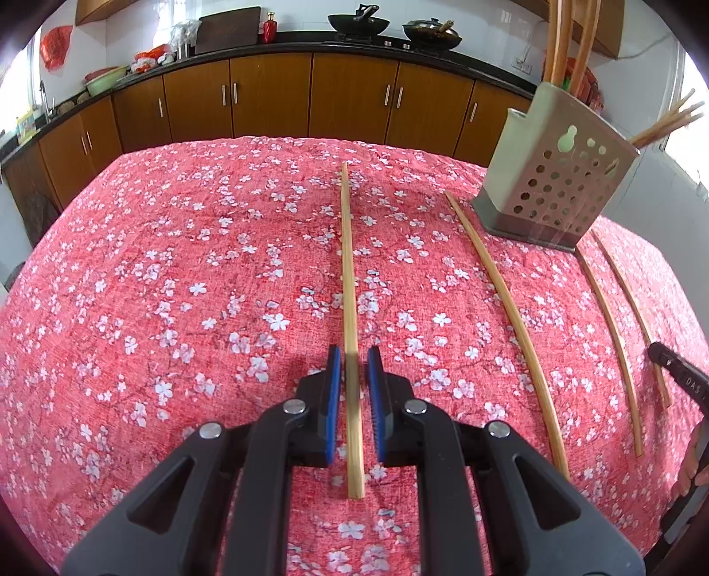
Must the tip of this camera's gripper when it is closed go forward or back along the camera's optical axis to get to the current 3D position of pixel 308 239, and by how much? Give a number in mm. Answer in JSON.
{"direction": "forward", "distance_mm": 50}

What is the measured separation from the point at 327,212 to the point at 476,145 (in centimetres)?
138.0

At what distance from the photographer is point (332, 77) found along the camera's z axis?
0.927 metres

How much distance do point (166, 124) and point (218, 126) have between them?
1.027 ft

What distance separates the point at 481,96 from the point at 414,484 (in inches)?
57.81

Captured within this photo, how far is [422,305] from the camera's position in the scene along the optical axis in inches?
6.14

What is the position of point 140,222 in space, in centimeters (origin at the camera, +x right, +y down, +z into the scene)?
(-18.2, -5.7, 17.6)

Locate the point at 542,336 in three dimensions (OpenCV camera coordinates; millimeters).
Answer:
(128, 32, 150)

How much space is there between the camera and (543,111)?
123mm

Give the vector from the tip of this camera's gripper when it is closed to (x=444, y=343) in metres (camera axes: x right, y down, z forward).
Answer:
(0.050, -0.005, 0.010)

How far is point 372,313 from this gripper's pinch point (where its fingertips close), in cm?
3.0

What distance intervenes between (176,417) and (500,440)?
13.0 centimetres

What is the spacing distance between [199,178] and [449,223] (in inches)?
9.43

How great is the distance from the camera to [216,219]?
18.6cm

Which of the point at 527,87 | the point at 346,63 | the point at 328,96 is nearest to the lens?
the point at 346,63

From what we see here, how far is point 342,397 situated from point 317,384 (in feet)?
0.101

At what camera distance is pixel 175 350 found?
11.8 cm

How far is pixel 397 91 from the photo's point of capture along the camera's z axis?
3.230ft

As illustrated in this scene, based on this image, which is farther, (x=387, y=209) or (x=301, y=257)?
(x=387, y=209)

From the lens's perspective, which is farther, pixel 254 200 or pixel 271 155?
pixel 271 155

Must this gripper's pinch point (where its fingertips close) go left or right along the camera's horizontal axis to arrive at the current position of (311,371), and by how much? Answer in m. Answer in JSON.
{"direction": "left", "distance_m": 0.019}

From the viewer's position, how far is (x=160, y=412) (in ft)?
0.316

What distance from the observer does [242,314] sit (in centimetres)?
13.7

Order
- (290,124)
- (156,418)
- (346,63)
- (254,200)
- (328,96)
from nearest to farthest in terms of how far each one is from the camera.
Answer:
1. (156,418)
2. (254,200)
3. (346,63)
4. (328,96)
5. (290,124)

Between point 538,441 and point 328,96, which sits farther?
point 328,96

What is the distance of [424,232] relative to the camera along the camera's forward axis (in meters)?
0.201

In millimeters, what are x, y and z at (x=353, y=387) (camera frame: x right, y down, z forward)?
(0, 44, 117)
